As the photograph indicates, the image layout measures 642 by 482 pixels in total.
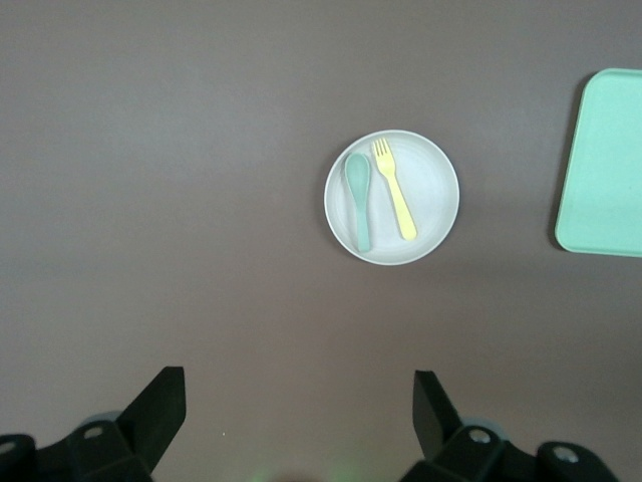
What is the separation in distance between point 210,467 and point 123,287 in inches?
13.64

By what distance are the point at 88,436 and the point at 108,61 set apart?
22.72 inches

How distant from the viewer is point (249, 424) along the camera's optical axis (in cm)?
65.2

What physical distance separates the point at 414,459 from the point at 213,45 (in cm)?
71.9

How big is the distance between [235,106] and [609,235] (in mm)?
587

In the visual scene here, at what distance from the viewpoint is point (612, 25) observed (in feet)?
1.701

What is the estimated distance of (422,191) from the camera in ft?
1.848

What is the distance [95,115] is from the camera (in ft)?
1.802

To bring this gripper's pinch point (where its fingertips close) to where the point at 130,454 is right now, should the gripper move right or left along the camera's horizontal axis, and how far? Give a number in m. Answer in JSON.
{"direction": "left", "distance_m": 0.038}

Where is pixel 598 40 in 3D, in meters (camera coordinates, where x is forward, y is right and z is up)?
(0.522, 0.371, 0.277)

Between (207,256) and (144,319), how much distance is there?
149 millimetres

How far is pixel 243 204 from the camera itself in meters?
0.576

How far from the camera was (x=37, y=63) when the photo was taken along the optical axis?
1.758 feet

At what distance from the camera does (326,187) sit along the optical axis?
0.556 metres

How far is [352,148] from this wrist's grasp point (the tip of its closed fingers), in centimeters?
43.5

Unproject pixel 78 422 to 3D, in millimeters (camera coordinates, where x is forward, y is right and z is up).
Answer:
(655, -417, -301)

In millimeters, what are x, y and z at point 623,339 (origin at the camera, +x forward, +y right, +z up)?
(611, 475, -150)

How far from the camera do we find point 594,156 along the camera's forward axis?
0.562 metres

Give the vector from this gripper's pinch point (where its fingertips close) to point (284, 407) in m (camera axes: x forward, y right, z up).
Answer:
(0.481, -0.056, -0.207)

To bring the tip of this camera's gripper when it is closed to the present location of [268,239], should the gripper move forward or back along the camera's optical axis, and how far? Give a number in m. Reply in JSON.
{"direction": "forward", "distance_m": 0.424}

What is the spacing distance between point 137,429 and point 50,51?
0.616 m

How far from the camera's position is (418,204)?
56.7 centimetres
